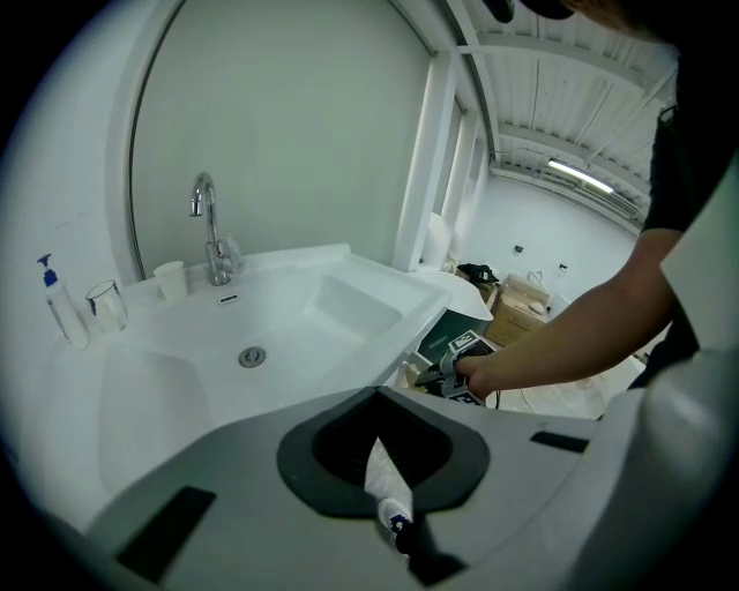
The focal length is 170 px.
Please verify whether the lens is less than 80cm from pixel (336, 364).
a) Yes b) No

a

how far is it pixel (290, 387) to pixel (330, 199)
a) 123.2cm b) 81.6cm

b

closest to cam between pixel (368, 170) and pixel (491, 384)?
a) pixel (368, 170) b) pixel (491, 384)

b

closer one? pixel (514, 296) / pixel (316, 203)
a) pixel (514, 296) b) pixel (316, 203)

b

Does pixel (290, 387) sit beyond the 20cm mark from the camera?
a) No b) Yes

b

Can you tell how far pixel (330, 199) is from the camera?
a) 77.9cm b) 40.4cm c) 150.4cm d) 20.9cm

a

Compute the norm of the vector from pixel (336, 364) to pixel (316, 203).
a) 40.7cm b) 70.5cm

b

